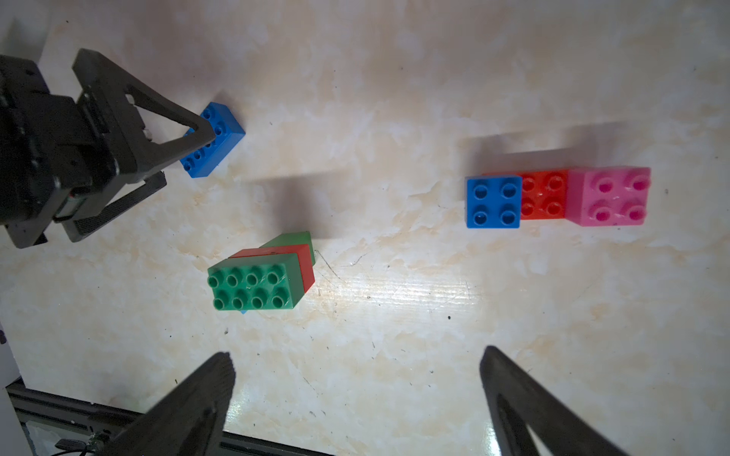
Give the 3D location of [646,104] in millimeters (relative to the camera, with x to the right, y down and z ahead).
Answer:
(194, -72, 171)

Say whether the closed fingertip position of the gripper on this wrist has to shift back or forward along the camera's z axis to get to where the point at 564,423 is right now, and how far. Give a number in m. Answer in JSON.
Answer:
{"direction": "back", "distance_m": 0.034}

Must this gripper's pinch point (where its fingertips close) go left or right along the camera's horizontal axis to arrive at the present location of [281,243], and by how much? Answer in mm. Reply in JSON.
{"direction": "left", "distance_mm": 67}

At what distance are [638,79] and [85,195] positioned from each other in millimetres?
346

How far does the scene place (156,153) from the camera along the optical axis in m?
0.154

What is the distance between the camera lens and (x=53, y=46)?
277mm

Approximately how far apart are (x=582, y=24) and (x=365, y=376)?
0.324 m

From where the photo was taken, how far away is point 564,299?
0.208 meters

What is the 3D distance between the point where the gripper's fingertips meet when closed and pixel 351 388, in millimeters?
218

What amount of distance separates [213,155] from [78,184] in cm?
11.3

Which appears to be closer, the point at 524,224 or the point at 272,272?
the point at 272,272

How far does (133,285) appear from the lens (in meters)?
0.324

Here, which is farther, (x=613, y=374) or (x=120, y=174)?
(x=613, y=374)

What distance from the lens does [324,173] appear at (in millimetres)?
233

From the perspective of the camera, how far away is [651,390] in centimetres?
20.7

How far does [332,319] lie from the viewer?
0.264 metres

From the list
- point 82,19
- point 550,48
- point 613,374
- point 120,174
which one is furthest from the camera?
point 82,19

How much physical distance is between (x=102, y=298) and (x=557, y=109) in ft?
1.774

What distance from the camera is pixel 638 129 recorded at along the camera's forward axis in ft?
0.571

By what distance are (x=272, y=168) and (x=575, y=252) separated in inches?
10.39

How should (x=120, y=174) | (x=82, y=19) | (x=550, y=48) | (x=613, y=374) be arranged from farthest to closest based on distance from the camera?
(x=82, y=19)
(x=613, y=374)
(x=550, y=48)
(x=120, y=174)

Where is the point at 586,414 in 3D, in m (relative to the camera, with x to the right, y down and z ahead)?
(0.201, 0.158, 0.223)

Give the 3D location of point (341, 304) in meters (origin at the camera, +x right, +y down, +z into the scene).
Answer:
(-0.015, 0.079, 0.258)

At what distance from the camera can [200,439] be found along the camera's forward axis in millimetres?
80

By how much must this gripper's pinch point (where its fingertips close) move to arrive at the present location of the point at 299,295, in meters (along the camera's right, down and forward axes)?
(-0.042, 0.000, 0.090)

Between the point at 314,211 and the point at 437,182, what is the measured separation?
0.113m

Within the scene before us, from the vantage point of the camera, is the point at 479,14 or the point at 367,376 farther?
the point at 367,376
